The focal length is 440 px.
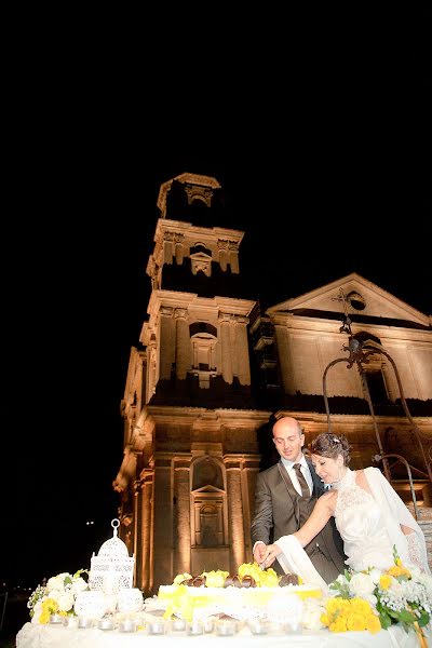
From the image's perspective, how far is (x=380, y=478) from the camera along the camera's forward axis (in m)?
4.01

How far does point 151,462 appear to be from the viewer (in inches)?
701

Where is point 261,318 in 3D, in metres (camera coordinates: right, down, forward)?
(2.28, -0.30, 22.11)

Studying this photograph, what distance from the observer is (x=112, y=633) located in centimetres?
288

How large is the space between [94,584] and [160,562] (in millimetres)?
12779

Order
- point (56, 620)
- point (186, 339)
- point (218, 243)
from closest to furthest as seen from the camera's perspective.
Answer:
1. point (56, 620)
2. point (186, 339)
3. point (218, 243)

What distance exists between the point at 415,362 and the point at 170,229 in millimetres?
14317

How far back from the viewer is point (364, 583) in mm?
2744

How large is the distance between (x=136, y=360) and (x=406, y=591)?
935 inches

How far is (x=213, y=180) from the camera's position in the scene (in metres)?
26.5

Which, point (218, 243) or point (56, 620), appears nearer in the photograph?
point (56, 620)

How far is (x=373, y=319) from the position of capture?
76.9ft

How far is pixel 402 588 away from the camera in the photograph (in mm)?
2729

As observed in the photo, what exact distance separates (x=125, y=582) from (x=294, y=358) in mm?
17908

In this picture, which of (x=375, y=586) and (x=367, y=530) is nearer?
(x=375, y=586)

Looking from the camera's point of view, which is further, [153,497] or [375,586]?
[153,497]

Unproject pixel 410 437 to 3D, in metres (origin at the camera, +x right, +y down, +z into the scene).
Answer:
(8.55, 5.00, 19.50)

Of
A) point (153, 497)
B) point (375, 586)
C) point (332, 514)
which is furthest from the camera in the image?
point (153, 497)

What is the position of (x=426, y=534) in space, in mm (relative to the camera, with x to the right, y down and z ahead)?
(2900, 2900, 6137)

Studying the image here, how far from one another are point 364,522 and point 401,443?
17.2 m

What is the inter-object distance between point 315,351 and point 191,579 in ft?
62.5

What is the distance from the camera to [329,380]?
21.0 metres

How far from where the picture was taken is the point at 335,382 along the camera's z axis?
21.0 meters
